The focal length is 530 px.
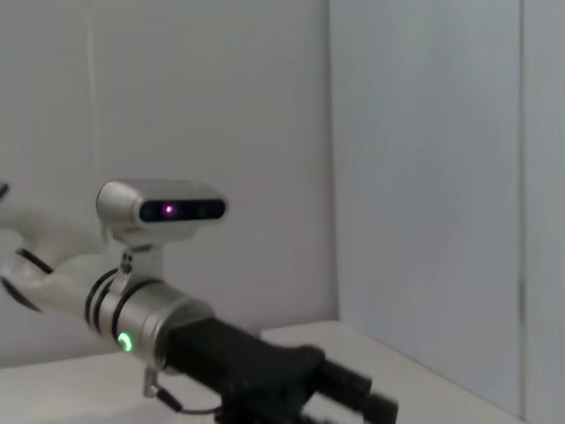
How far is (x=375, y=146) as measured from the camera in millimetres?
763

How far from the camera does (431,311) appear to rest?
687mm

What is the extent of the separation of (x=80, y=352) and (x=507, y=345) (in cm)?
55.2

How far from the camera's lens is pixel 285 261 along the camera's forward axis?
854 mm

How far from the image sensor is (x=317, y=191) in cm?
86.4

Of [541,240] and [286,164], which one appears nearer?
[541,240]

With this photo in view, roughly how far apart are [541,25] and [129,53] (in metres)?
0.50

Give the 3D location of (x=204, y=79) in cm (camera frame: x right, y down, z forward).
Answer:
(-12.0, -19.1, 76.6)

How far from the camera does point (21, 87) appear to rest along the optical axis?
664 mm

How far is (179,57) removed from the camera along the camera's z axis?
0.75 meters

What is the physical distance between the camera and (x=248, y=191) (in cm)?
81.3

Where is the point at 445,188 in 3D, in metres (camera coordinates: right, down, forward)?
(0.189, -0.030, 0.648)

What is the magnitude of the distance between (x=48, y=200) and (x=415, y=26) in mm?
521

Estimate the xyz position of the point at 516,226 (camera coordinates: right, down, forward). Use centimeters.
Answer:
(23.7, 1.4, 55.9)

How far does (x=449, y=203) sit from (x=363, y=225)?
0.18 metres

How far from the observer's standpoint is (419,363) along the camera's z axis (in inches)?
27.90

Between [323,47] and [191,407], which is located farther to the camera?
[323,47]

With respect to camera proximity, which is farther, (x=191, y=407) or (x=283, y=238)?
(x=283, y=238)

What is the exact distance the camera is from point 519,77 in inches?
21.44

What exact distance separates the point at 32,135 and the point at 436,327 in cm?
56.4

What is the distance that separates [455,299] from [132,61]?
1.691 feet
